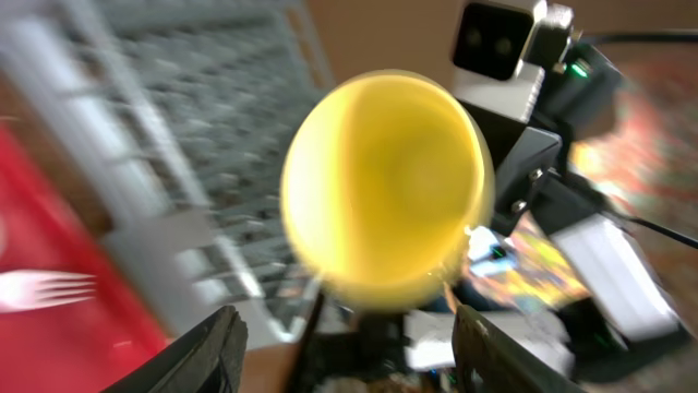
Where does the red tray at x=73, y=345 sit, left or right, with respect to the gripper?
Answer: For the red tray at x=73, y=345, it's left.
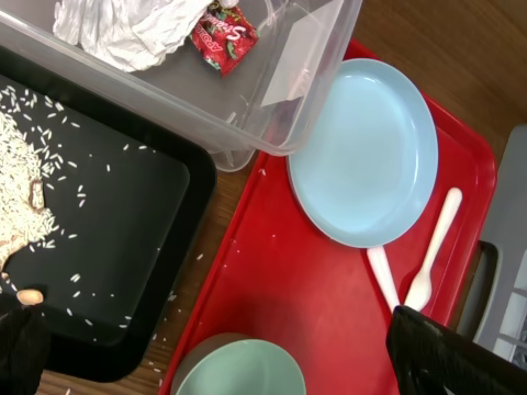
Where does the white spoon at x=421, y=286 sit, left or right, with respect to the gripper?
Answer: For the white spoon at x=421, y=286, it's right.
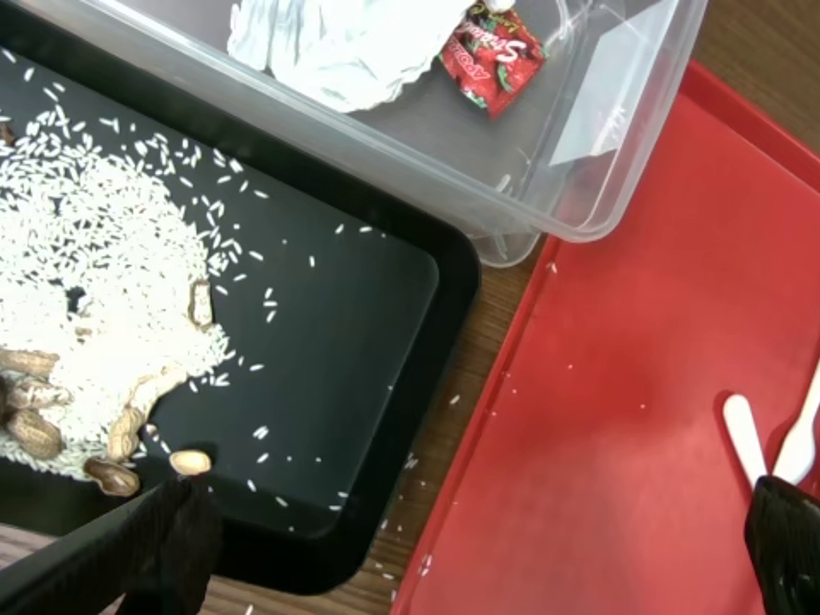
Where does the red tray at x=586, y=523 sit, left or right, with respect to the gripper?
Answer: For the red tray at x=586, y=523, it's right.
